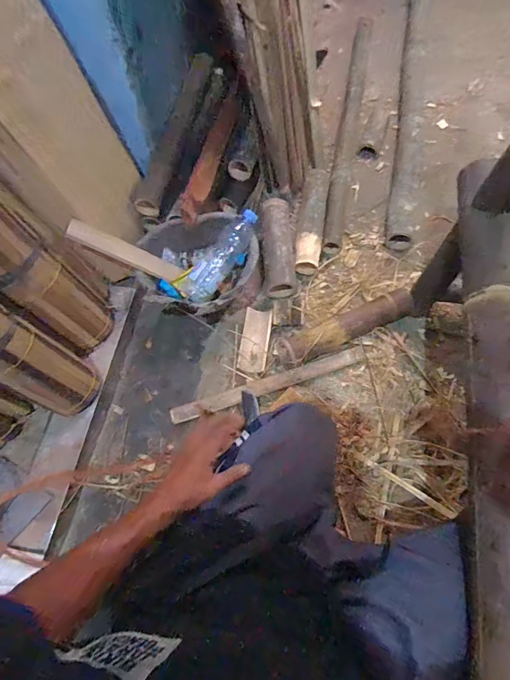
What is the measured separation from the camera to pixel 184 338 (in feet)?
3.239

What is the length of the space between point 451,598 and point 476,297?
416mm

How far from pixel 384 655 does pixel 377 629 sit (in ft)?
0.083

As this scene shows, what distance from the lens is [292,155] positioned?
3.435ft

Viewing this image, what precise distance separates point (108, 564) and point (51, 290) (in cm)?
54.6

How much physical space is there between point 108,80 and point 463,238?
81.8 centimetres

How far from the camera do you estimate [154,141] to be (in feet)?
3.232

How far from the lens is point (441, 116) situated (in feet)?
4.105

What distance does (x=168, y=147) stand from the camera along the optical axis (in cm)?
100.9

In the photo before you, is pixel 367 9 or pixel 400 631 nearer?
pixel 400 631

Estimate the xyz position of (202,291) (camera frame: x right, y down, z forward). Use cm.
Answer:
(-12.2, -11.3, 87.3)

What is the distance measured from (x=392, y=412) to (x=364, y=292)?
12.94 inches

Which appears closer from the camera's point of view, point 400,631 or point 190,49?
point 400,631

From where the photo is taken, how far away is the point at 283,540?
0.547 m

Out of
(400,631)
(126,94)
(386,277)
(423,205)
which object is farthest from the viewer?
(423,205)

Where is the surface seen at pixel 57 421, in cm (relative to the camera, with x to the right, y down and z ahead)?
(-44.1, 18.2, 83.8)

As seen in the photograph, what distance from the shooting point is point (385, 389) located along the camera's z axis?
0.887 m

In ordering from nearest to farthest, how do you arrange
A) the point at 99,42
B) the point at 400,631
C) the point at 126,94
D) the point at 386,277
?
the point at 400,631
the point at 99,42
the point at 126,94
the point at 386,277

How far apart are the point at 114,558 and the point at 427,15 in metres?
2.217

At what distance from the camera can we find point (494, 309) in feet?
1.842

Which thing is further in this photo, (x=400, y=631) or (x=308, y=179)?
(x=308, y=179)

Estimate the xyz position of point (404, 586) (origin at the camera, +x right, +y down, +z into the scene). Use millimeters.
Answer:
(198, 328, 497)

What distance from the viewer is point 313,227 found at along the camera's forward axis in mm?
1033
